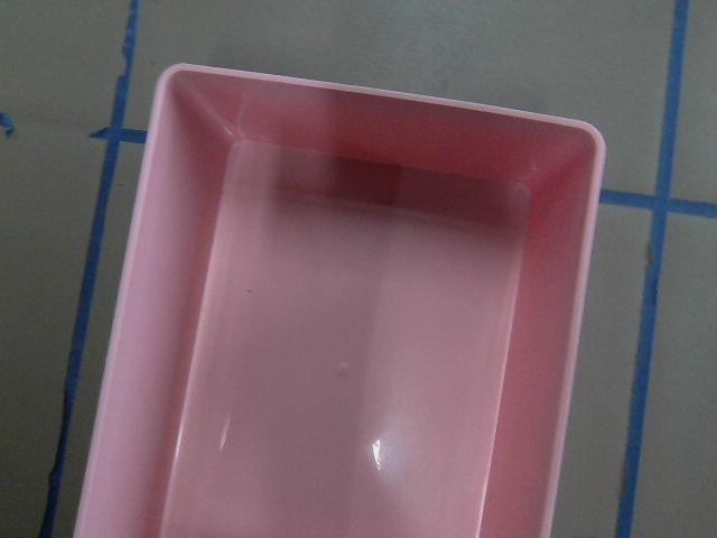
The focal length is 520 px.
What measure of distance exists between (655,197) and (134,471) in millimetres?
397

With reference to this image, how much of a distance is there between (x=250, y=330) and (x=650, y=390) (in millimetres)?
286

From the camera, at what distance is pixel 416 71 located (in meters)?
0.38

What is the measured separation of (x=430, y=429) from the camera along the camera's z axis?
0.36m

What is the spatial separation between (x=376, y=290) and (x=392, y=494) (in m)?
0.14

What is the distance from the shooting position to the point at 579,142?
284 mm

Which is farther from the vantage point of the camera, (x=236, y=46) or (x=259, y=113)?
(x=236, y=46)

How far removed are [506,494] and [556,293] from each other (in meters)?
0.13

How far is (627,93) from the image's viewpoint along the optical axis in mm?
375

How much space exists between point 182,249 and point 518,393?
23.7 cm

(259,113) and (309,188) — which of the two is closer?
(259,113)

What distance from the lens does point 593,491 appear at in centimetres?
35.9

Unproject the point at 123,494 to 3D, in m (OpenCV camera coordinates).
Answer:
(-0.143, 0.138, 0.314)

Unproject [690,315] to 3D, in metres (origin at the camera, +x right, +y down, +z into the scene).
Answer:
(0.232, 0.034, 0.363)

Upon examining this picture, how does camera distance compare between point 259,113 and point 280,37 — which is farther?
point 280,37

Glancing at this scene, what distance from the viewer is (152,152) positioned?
0.29 m

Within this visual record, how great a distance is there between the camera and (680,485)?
357mm

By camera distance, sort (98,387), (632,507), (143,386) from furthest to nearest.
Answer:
(98,387) → (632,507) → (143,386)

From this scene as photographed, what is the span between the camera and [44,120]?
1.304ft

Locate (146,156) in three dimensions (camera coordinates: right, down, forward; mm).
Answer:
(-118, -61, 286)

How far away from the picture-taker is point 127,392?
11.79 inches

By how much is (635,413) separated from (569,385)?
13.3 cm

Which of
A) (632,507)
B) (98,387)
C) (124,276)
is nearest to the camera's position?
(124,276)
